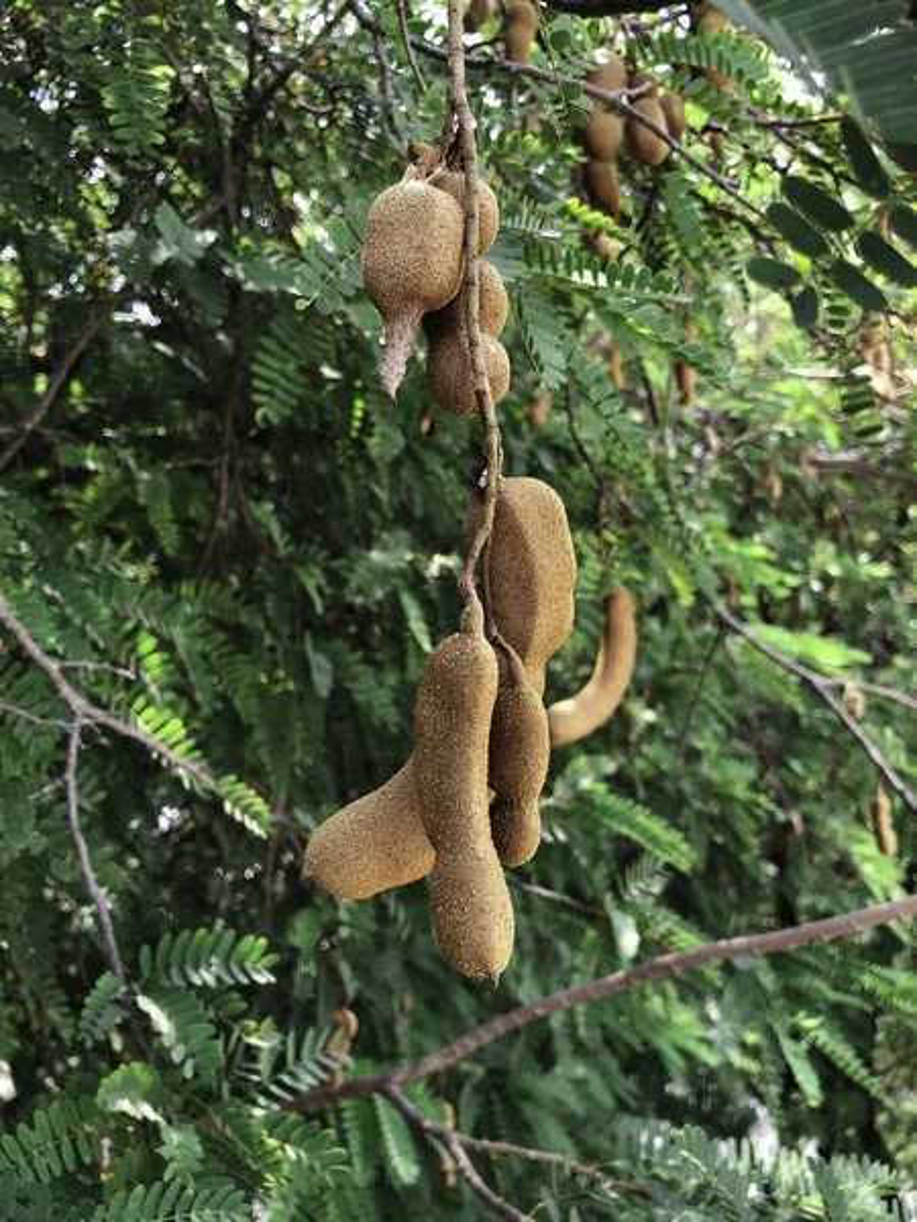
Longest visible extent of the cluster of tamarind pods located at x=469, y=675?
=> Roughly 22.7 cm
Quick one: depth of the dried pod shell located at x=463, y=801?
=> Roughly 48.7 cm
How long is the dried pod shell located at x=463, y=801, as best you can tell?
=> Roughly 9.5 cm
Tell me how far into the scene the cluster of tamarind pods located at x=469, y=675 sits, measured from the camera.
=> Roughly 49.1 cm
